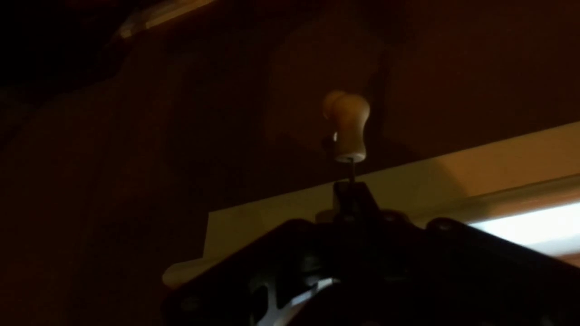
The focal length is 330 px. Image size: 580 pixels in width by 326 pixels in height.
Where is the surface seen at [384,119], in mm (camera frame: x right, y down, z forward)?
(107, -51, 383)

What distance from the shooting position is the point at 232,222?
0.34 meters

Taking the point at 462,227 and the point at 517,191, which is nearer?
the point at 462,227

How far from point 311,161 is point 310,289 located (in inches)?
10.60

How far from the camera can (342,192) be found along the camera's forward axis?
156 millimetres

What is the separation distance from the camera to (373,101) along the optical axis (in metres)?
0.41

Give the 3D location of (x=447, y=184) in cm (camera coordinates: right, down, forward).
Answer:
(13.4, 1.8, 28.6)

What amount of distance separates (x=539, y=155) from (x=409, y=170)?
0.10 meters

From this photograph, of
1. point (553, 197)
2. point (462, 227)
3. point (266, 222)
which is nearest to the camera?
point (462, 227)

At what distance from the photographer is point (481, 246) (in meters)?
0.11

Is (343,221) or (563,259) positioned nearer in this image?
(343,221)

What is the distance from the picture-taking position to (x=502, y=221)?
24.4 cm

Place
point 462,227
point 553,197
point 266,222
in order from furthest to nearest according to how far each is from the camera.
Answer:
point 266,222
point 553,197
point 462,227

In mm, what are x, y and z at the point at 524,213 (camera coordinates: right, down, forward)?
(167, 35, 238)

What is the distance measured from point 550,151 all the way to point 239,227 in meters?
0.28

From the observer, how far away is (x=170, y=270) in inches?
12.20

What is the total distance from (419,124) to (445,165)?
71mm

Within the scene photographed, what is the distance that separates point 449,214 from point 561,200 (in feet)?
0.24

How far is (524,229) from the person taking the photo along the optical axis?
0.25 meters

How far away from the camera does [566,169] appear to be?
0.26 m

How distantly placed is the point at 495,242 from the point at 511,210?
0.16 meters

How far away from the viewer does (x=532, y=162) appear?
27.2cm

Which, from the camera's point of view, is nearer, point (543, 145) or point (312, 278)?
point (312, 278)
